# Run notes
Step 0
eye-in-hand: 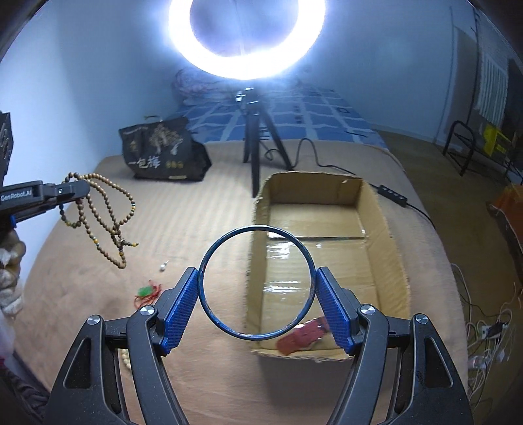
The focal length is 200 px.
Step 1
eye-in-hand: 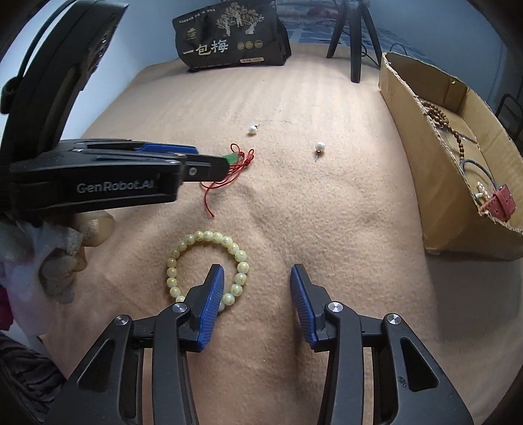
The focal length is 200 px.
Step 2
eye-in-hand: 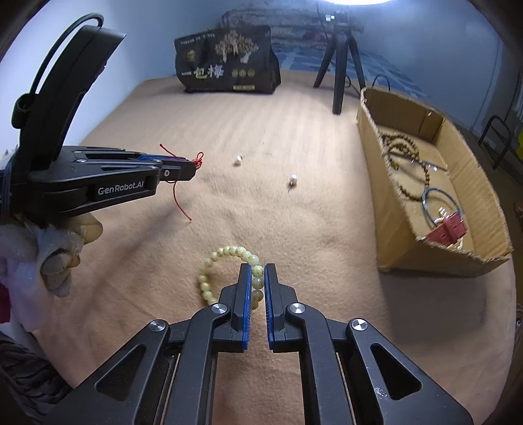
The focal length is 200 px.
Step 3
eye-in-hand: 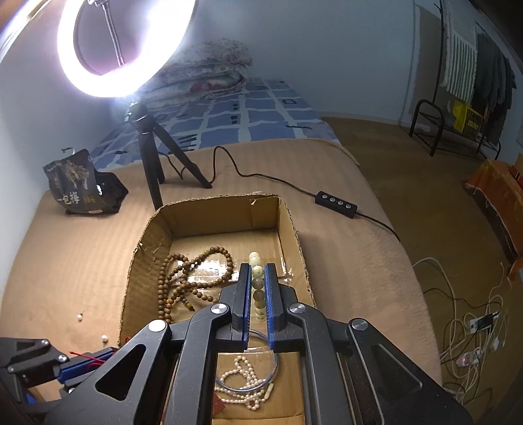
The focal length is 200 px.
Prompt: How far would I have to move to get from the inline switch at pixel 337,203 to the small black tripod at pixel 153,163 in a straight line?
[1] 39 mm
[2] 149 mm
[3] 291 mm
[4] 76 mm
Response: 3

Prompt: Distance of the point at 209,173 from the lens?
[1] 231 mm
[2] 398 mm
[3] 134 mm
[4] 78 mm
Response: 2

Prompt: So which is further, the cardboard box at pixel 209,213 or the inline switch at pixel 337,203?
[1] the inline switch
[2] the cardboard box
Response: 1

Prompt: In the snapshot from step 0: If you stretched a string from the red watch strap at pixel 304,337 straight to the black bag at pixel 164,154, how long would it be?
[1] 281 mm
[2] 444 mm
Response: 2

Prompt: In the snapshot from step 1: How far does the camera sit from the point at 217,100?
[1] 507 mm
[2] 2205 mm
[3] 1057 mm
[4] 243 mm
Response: 4

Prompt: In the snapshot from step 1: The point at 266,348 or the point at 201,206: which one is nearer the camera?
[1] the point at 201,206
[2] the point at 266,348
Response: 2

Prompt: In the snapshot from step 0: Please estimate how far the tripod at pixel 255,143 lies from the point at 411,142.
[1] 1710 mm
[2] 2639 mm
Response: 1

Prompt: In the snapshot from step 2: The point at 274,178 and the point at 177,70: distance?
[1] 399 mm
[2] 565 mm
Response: 1

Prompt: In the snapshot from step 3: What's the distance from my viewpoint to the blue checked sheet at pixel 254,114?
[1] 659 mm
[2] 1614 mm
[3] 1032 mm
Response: 1

